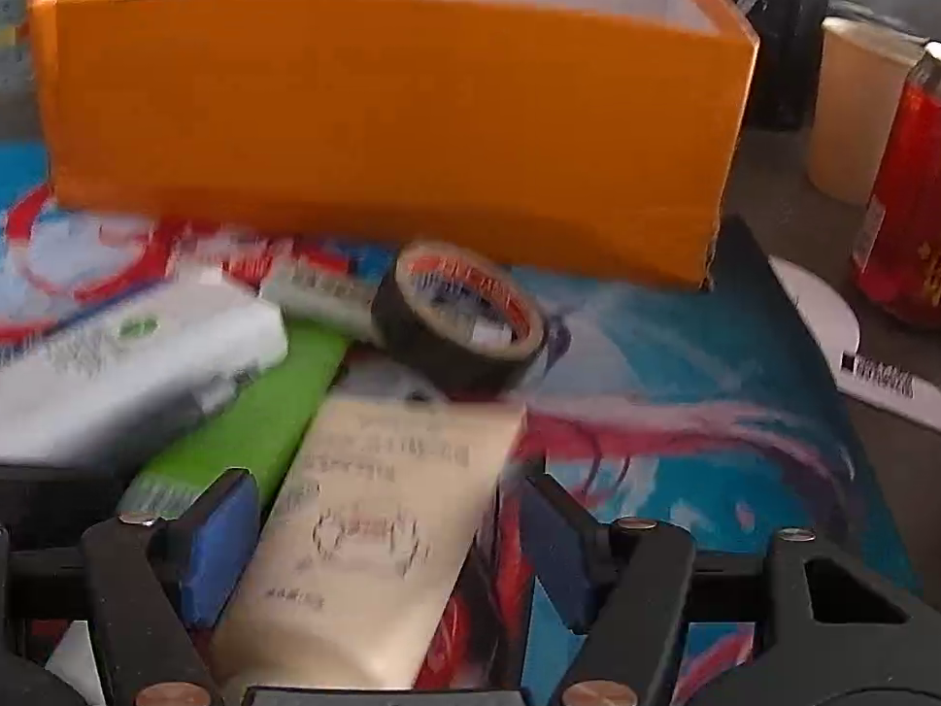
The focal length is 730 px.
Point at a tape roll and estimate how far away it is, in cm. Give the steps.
Location: (429, 331)
Edge pixels: (388, 273), (526, 368)
Size in the image = √((526 − 388)² + (368 − 273)²) = 168 px
Actual size ≈ 5.0 cm
Depth = focal length × actual size / size in the image = 730 × 5.0 / 168 = 21.7 cm
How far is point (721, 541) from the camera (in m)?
0.176
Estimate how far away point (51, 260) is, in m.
0.283
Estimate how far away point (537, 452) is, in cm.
20.4
